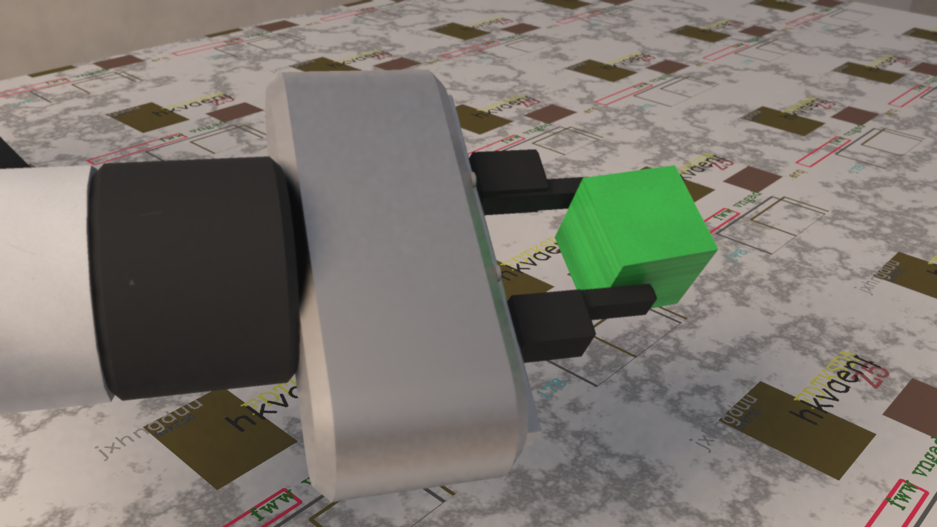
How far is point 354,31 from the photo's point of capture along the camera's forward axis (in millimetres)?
1031

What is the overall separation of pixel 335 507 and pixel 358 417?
0.178 m

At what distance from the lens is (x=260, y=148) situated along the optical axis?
2.402ft

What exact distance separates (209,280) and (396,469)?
0.223ft

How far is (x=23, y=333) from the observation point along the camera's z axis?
0.224 meters

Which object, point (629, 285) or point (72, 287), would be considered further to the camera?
point (629, 285)

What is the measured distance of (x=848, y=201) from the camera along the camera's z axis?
67.1cm

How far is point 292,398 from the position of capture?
45.6cm

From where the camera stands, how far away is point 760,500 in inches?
15.84

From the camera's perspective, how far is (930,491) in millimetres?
410

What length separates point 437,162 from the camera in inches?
10.89

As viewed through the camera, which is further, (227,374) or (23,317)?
(227,374)

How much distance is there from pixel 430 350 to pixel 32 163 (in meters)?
0.565

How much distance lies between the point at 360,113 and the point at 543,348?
0.298 feet

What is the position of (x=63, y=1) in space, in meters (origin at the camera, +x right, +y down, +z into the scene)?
(-0.536, -0.347, 1.212)

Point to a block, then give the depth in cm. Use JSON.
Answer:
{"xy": [635, 233], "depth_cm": 28.3}

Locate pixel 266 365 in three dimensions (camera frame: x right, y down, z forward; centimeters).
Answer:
(-5.5, 2.8, 24.9)

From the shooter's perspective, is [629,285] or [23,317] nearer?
[23,317]
